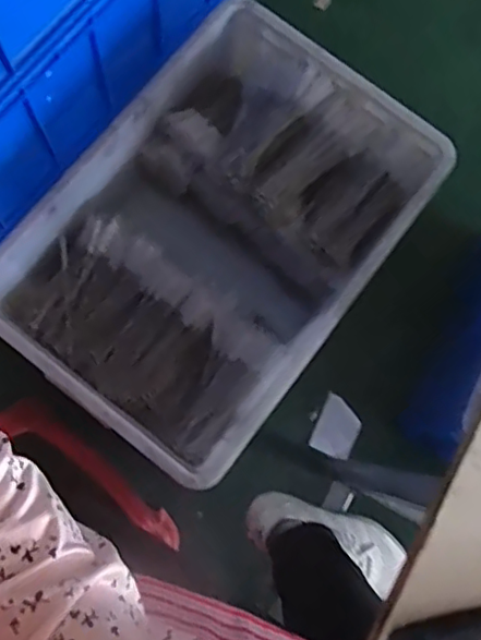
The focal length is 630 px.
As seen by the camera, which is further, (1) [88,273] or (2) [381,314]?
(2) [381,314]

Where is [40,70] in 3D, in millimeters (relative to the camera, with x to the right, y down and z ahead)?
(-207, -259, 631)

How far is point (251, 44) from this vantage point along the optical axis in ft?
3.051

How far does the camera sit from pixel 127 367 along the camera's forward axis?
0.902 metres

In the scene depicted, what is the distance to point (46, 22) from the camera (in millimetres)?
596

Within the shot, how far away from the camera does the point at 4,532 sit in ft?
0.939

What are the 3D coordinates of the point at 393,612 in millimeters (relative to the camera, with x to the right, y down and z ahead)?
(88, 169, 379)

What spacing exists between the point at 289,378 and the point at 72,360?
30.5cm

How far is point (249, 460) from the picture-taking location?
1029 millimetres

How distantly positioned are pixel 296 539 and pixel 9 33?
65.5 centimetres

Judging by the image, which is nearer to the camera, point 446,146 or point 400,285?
point 446,146

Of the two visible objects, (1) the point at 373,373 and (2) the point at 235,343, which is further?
(1) the point at 373,373

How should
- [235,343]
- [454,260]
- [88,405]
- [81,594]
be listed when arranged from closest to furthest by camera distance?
1. [81,594]
2. [88,405]
3. [235,343]
4. [454,260]

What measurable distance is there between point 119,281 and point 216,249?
228 mm

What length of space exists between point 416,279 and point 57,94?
2.193 ft

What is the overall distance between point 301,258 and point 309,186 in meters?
0.106

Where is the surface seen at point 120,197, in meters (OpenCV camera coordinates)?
(-0.196, -0.200, 1.012)

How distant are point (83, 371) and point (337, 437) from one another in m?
0.427

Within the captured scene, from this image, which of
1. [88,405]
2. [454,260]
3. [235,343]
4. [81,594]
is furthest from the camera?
[454,260]

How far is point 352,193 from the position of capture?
0.896 meters

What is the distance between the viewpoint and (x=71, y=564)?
0.965ft

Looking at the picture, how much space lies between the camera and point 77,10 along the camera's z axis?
61.9 centimetres

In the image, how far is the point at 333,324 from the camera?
838mm
